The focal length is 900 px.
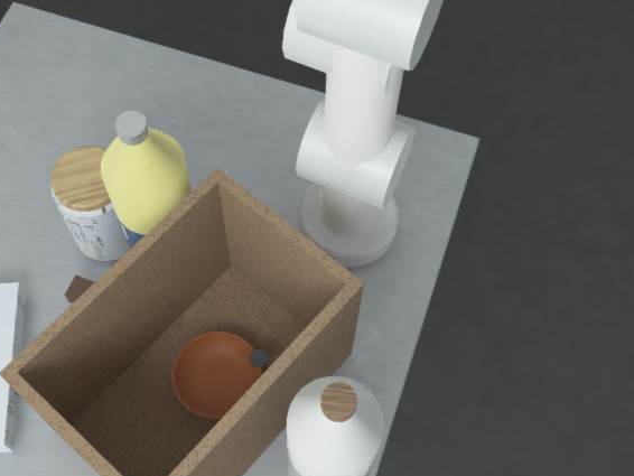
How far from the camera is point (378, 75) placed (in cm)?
81.1

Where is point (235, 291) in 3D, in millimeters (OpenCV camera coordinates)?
(-101, 67, 1117)

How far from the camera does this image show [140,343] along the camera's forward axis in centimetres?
105.1

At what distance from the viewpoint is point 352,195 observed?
99.4cm

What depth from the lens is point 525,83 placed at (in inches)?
88.92

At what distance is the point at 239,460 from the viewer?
95.2cm

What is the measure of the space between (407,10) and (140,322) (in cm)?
48.5

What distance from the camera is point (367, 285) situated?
44.40 inches

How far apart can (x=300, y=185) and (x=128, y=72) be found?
305mm

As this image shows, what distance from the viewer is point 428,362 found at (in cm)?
194.0

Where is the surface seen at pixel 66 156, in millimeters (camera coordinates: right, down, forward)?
(-289, -94, 1028)

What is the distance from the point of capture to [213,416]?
1.02m

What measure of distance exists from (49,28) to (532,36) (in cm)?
141.5

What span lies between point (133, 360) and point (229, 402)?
0.413 ft

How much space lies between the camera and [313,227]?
112.1 cm

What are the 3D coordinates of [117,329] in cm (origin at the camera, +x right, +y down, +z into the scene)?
(-21.7, 10.0, 97.0)

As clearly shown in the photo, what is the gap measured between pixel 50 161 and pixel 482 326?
1102 millimetres
